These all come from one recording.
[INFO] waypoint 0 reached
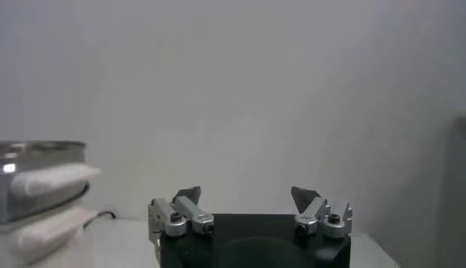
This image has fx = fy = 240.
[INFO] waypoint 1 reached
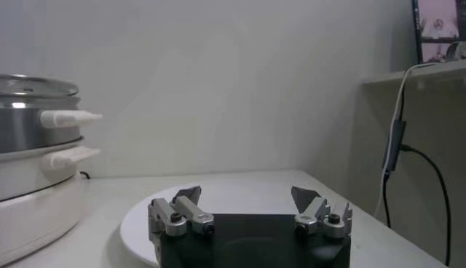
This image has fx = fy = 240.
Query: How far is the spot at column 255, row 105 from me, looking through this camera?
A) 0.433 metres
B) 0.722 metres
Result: B
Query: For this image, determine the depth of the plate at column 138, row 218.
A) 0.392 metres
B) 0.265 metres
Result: A
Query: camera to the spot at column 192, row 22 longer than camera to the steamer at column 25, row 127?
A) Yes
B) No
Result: A
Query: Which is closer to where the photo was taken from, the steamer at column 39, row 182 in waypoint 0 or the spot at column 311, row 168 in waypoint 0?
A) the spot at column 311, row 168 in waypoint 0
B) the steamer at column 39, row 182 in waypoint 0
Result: B
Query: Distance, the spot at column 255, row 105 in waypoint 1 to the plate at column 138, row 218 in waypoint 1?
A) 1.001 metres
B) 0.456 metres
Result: B
